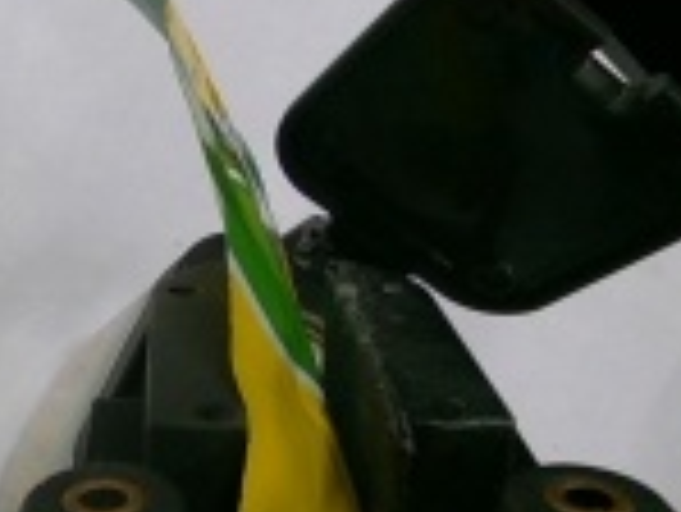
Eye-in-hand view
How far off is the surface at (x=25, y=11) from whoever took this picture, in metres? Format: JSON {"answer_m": 0.309}
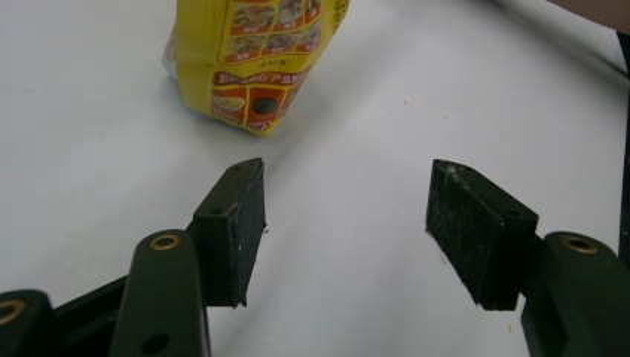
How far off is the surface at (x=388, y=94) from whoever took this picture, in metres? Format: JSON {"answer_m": 0.236}
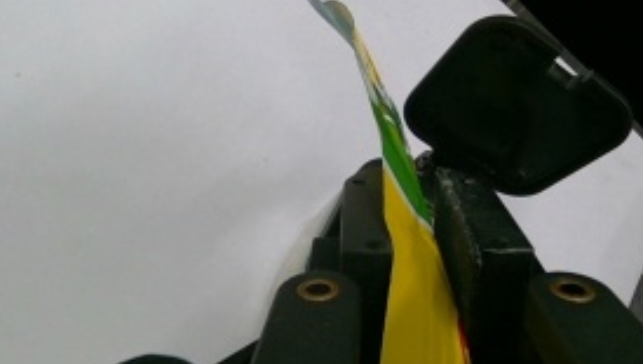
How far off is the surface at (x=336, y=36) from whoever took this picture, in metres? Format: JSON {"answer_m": 0.355}
